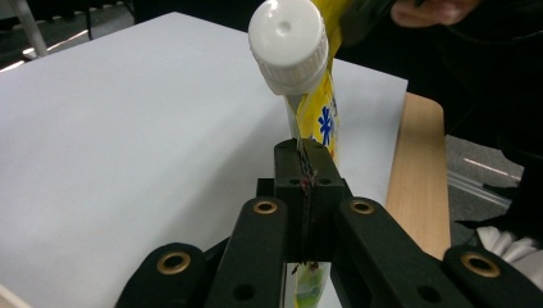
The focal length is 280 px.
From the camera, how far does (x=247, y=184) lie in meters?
0.275

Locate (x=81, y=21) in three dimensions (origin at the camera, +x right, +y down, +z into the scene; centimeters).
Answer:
(-142.7, -99.7, 206.4)

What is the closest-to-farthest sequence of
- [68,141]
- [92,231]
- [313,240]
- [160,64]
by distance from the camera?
[313,240] → [92,231] → [68,141] → [160,64]

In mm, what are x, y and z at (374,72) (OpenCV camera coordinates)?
(185, -148, 500)

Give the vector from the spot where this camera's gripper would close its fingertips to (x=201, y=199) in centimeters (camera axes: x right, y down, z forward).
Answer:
(-7.4, 3.4, 14.1)

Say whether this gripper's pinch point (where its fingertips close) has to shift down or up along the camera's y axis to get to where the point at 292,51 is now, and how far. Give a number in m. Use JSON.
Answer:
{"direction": "up", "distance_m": 0.041}

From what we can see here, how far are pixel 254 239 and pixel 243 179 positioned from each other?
0.218 m

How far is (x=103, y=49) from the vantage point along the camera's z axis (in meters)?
0.437

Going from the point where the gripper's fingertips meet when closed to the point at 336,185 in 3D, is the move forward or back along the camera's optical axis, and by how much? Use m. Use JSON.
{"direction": "back", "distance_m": 0.032}

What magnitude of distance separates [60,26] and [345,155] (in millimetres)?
2457

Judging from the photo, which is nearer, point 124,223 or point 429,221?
point 124,223

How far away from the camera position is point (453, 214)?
1109mm

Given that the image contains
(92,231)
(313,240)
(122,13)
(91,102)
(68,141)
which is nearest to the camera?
(313,240)

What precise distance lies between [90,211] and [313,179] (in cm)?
22.4

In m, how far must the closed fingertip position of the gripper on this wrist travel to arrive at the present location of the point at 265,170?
0.181

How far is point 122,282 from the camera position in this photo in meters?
0.194

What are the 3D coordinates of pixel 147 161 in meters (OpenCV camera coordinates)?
(-0.125, 0.007, 0.281)

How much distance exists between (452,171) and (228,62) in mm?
1213

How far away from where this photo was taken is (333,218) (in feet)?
0.272

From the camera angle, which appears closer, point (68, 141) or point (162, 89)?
point (68, 141)

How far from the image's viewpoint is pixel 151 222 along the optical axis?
0.231 m

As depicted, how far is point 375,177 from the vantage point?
309 millimetres

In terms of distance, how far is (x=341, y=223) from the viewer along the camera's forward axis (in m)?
0.073

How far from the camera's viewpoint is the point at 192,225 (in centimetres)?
23.5

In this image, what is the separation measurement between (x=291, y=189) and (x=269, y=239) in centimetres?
2.3

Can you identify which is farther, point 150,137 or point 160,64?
point 160,64

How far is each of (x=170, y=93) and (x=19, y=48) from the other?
6.050 feet
